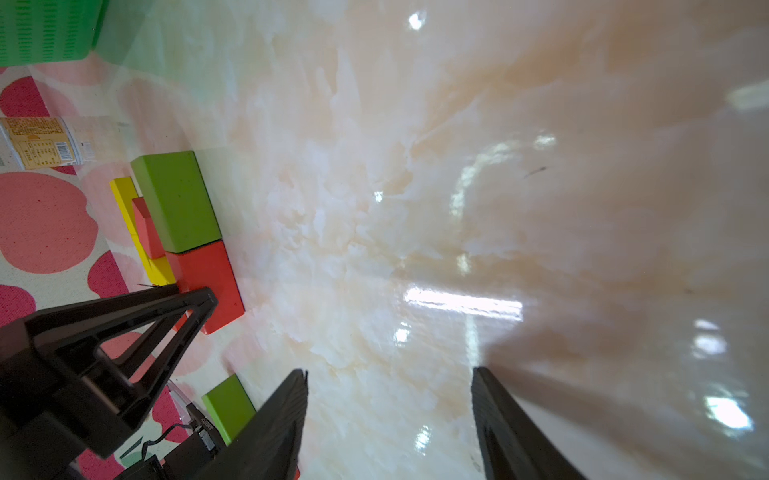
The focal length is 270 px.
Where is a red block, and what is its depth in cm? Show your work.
Pixel: (150, 245)
Edges: (133, 199), (157, 258)
Span in pixels = sqrt((157 - 133)**2 + (258 - 199)**2) = 64 px
Actual span ~ 6.4 cm
Distance = focal length * actual span / span in pixels = 270 * 6.4 / 64 = 27.0 cm
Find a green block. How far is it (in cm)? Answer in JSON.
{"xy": [169, 179], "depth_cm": 17.4}
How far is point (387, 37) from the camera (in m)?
0.088
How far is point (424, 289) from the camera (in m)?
0.109
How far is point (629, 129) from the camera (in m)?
0.062
